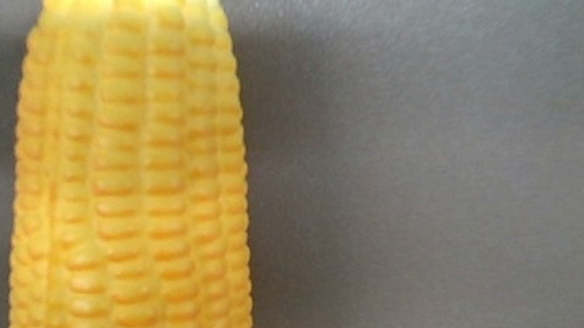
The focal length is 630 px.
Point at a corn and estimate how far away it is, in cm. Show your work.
Pixel: (129, 199)
Edge pixels: (15, 192), (247, 192)
Apparent span = 247 - 15 = 232 px
Physical span: about 4.3 cm
Depth = focal length * physical span / apparent span = 630 * 4.3 / 232 = 11.7 cm
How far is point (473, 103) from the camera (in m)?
0.14
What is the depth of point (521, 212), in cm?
14.5
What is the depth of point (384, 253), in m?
0.15
